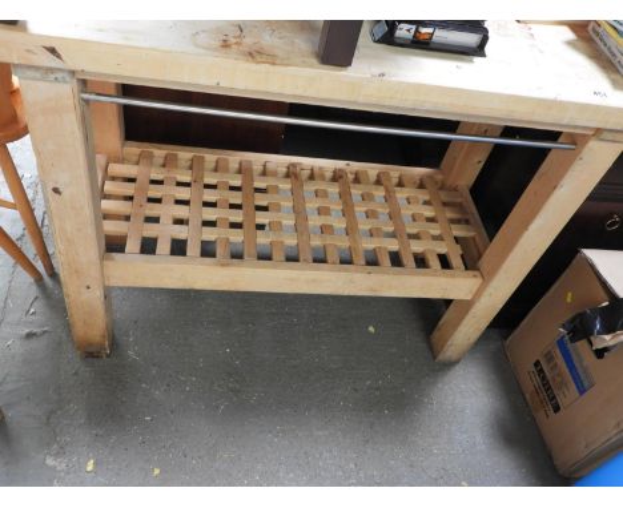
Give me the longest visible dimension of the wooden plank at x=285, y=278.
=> 0.93 m
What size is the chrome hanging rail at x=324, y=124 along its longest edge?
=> 1.04 m
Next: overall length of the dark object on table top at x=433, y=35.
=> 0.24 m
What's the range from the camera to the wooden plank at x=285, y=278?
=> 2.09 m
